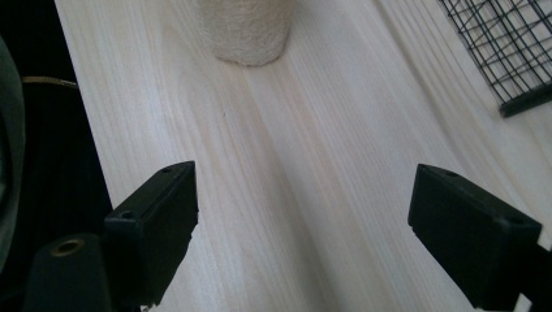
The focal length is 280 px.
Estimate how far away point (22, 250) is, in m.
0.254
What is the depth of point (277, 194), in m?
0.169
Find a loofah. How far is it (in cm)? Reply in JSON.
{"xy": [246, 25], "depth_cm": 14.9}
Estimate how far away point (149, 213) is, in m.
0.066
